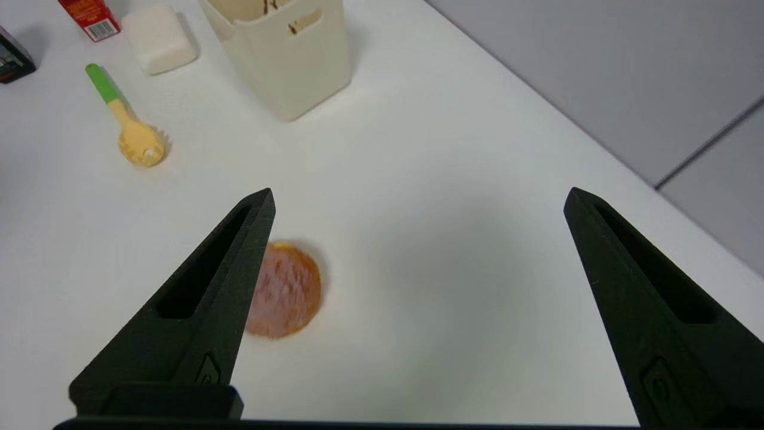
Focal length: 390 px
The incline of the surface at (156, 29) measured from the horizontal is 2 deg.
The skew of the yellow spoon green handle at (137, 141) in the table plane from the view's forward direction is 40 deg.
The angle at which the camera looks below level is 65 deg.
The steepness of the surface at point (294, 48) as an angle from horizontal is 90 deg.
